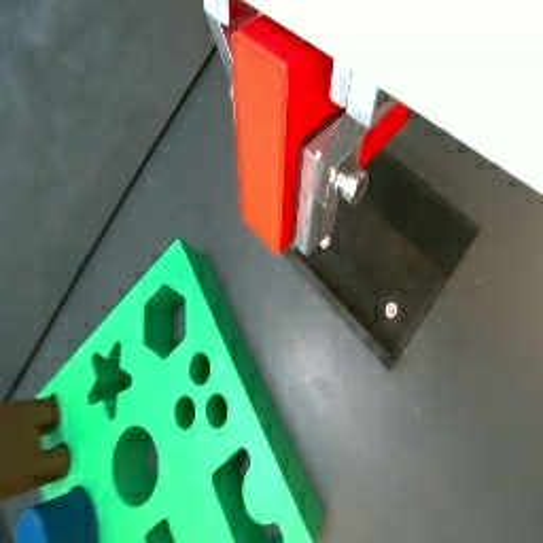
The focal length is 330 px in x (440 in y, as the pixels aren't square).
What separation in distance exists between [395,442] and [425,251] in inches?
4.88

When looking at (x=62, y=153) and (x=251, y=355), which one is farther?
(x=62, y=153)

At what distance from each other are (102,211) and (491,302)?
0.417 meters

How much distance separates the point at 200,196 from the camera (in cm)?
38.1

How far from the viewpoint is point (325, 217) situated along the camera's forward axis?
13.2 centimetres

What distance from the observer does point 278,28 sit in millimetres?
105

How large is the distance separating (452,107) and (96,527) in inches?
14.41

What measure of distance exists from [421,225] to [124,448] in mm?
315

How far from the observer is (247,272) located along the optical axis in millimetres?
347

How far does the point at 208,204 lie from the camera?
0.375m

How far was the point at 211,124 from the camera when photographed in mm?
391

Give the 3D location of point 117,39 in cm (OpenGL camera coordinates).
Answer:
(-16.4, 19.5, -36.5)

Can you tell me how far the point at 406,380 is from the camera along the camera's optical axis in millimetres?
282

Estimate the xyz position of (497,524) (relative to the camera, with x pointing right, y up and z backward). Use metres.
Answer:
(0.174, -0.141, -0.247)

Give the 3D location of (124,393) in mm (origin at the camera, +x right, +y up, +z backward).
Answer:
(-136, -86, -317)

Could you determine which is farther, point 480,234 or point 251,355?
point 251,355

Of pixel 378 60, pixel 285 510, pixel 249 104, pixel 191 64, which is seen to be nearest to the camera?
pixel 378 60

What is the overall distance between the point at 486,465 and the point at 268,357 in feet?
0.622

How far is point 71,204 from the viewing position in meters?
0.396

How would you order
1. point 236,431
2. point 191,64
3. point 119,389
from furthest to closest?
point 191,64 > point 119,389 > point 236,431

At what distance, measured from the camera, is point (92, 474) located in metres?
0.316

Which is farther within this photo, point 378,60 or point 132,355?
point 132,355

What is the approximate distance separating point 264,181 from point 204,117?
0.300 meters
